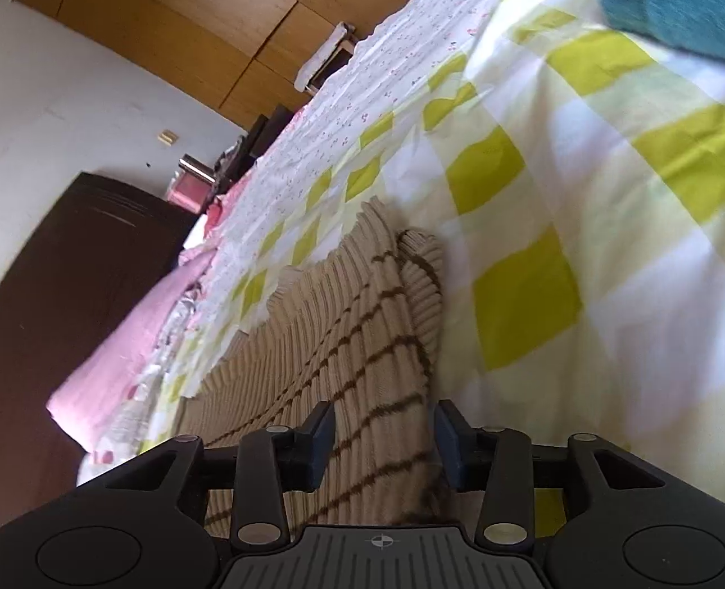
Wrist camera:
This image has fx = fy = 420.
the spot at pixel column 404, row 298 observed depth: 20.7 centimeters
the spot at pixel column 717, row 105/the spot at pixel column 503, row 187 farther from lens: the spot at pixel column 503, row 187
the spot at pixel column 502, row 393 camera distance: 16.2 centimeters
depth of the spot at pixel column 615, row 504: 5.7 centimeters
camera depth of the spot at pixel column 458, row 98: 33.1 centimeters
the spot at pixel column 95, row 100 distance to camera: 166.7 centimeters
